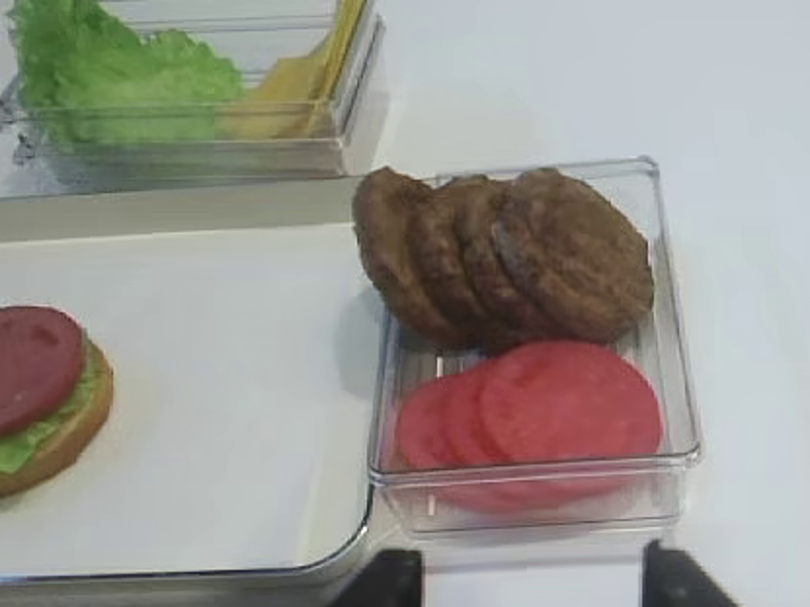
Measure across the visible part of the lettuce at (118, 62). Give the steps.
True size ~ 11.8 cm
Edge pixels: (20, 66), (226, 59)
Size in the image = sqrt((226 - 20)**2 + (66 - 59)**2) = 206 px
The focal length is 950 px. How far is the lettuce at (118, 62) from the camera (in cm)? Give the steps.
Depth = focal length * true size / size in the image = 950 * 11.8 / 206 = 54.4 cm
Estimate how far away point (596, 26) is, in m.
0.655
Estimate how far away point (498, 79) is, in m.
0.625
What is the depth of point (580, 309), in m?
0.432
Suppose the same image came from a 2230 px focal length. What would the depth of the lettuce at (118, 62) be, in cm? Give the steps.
Depth = focal length * true size / size in the image = 2230 * 11.8 / 206 = 127.7 cm
